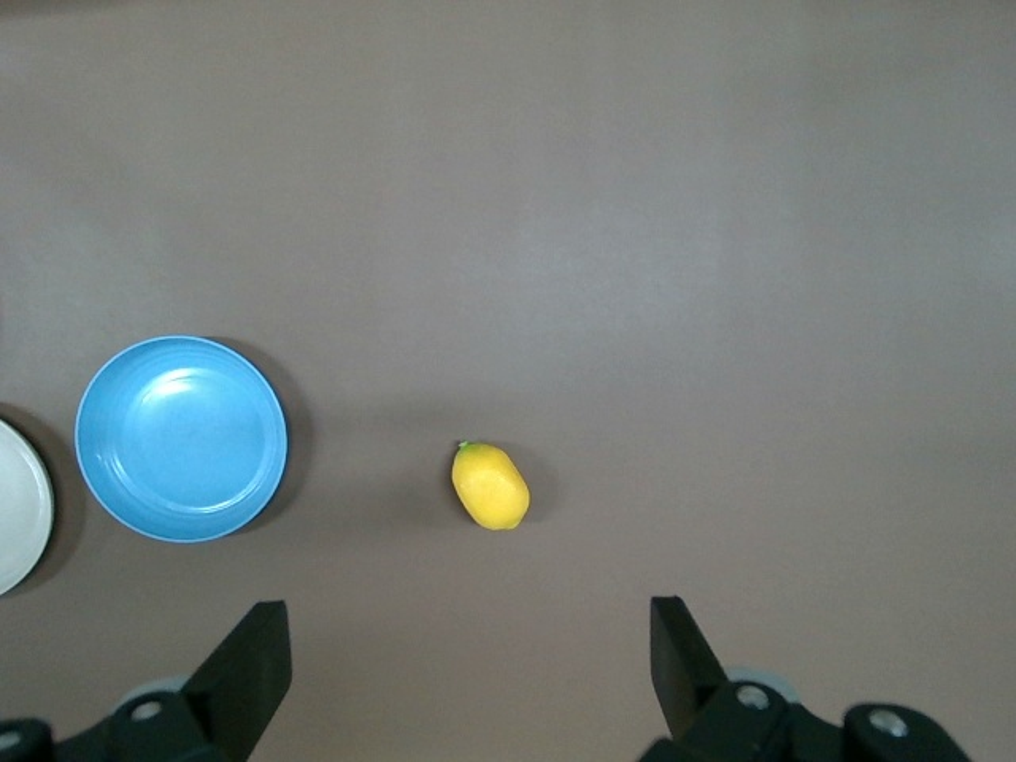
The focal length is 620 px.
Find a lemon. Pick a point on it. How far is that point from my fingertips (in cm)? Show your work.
Where the fingertips would meet: at (471, 607), depth ≈ 16.4 cm
Lemon: at (492, 491), depth ≈ 55.0 cm
Ahead = object depth - fingertip depth = 55.0 - 16.4 = 38.6 cm
Right of the fingertips ≈ -0.6 cm
Down from the fingertips ≈ 3.7 cm
Straight-line distance = √(ahead² + right² + down²) = √(38.6² + (-0.6)² + 3.7²) = 38.8 cm
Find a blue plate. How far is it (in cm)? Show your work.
Position in the image: (181, 421)
Edge pixels: (76, 439), (286, 439)
Size in the image = 286 - 76 = 210 px
Actual size ≈ 19.7 cm
Depth = focal length · actual size / size in the image = 620 · 19.7 / 210 = 58.2 cm
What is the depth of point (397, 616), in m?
0.622
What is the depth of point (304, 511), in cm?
61.1
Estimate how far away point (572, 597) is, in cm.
62.3
